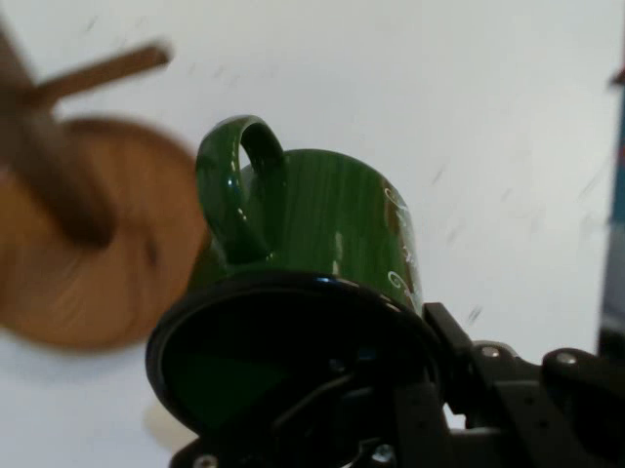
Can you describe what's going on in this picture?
A black gripper is holding a shiny green mug with a dark rim over a white surface. To the left, out of focus, is a wooden stand with a round base, an upright post and a peg sticking out.
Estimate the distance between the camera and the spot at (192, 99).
0.402 meters
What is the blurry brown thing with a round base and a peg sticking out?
It looks like a wooden stand, perhaps a mug tree.
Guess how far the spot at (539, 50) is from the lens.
0.443 meters
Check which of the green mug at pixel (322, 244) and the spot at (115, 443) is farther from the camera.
The spot at (115, 443)
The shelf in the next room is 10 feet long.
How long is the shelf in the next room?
10 feet long
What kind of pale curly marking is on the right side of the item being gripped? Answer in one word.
Swirls
